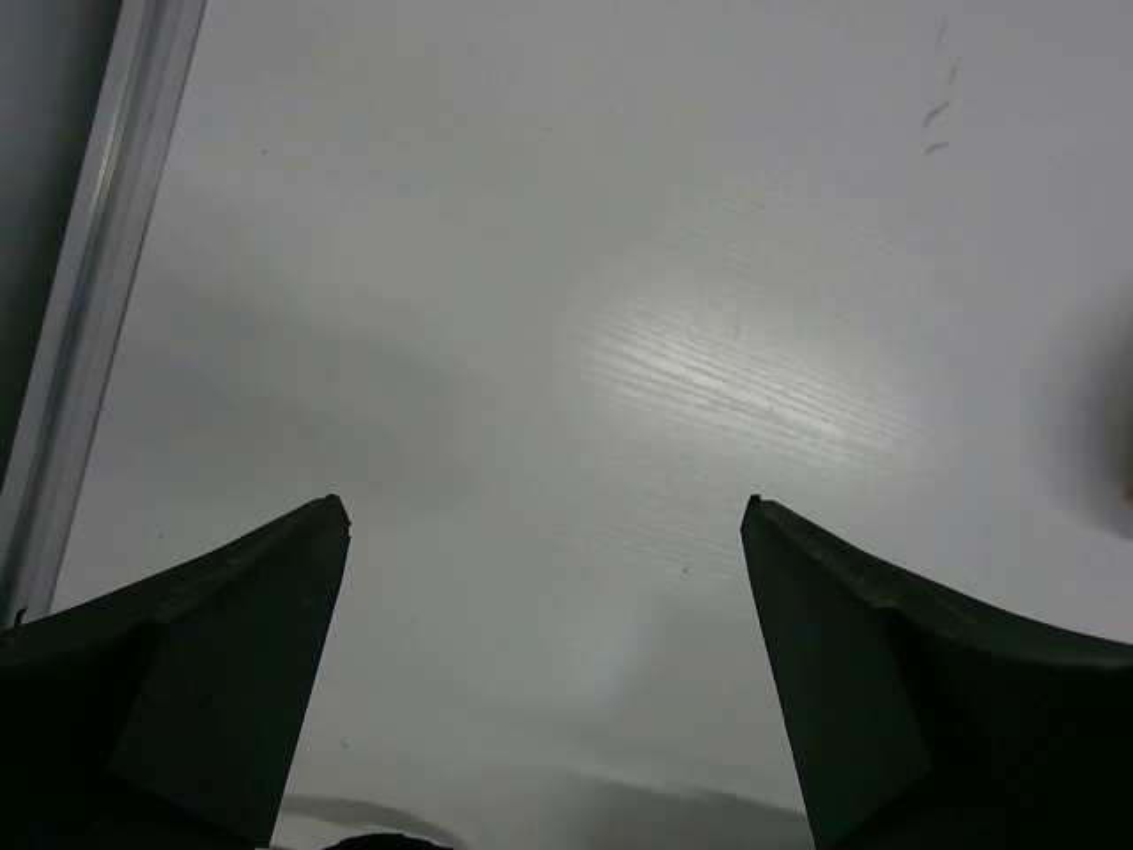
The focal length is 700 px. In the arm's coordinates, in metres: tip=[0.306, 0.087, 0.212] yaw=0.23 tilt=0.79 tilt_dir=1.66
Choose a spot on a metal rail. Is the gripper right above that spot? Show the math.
Metal rail: at (89, 301)
Going straight down, the gripper lands at: (501, 426)
Error right in the image: about -0.190 m
Error up in the image: about 0.062 m
Image right, in the arm's axes = (cos(yaw), sin(yaw)) = (cos(0.23), sin(0.23)) = (0.974, 0.228)
Image up, in the arm's axes = (-sin(yaw), cos(yaw)) = (-0.228, 0.974)
Move = error right * image right + error up * image up = -0.190 * (0.974, 0.228) + 0.062 * (-0.228, 0.974) = (-0.199, 0.017) m
Target = tip + move = (0.306, 0.087) + (-0.199, 0.017) = (0.107, 0.104) m
Distance to move = sqrt((-0.199)^2 + 0.017^2) = 0.200 m
Lined up (within 0.02 m)? 0.200 >= 0.02, so no
